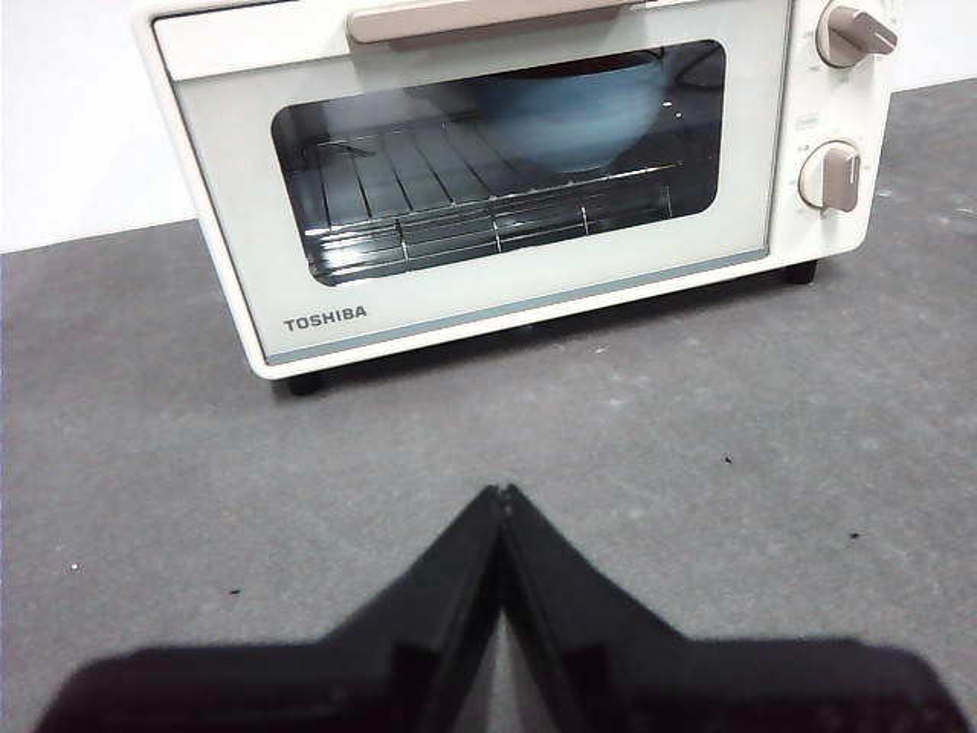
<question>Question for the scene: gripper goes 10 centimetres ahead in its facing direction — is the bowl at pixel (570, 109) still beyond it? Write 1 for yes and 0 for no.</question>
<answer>1</answer>
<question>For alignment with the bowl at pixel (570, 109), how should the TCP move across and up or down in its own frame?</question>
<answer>1.3 inches to the right, then 2.8 inches up</answer>
